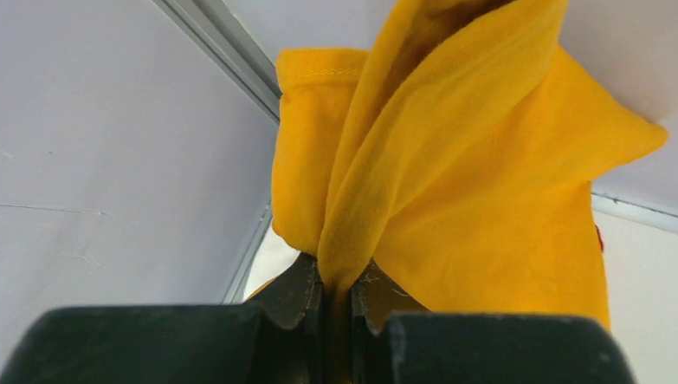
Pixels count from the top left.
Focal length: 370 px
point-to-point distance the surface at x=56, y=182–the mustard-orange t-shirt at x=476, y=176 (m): 0.278
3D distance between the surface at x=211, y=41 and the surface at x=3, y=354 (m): 0.285
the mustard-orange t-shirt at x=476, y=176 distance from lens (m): 0.182
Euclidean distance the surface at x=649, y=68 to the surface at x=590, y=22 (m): 0.040
